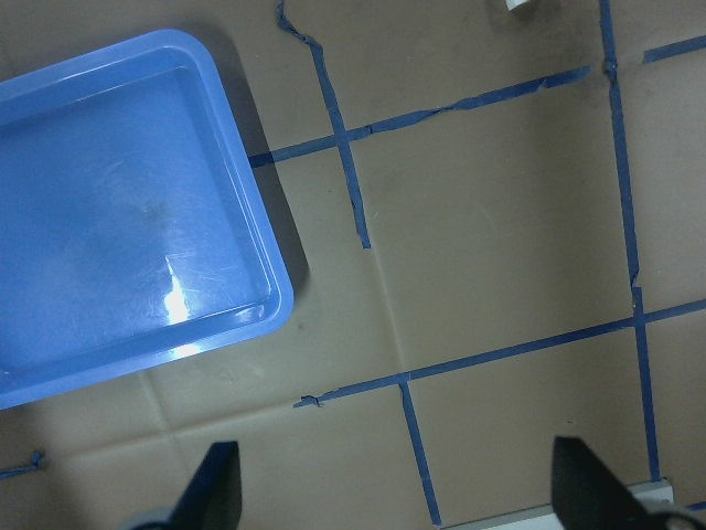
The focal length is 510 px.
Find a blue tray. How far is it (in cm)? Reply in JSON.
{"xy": [140, 260], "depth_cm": 47.4}
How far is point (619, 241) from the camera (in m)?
0.477
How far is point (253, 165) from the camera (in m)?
0.452
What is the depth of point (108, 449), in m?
0.531
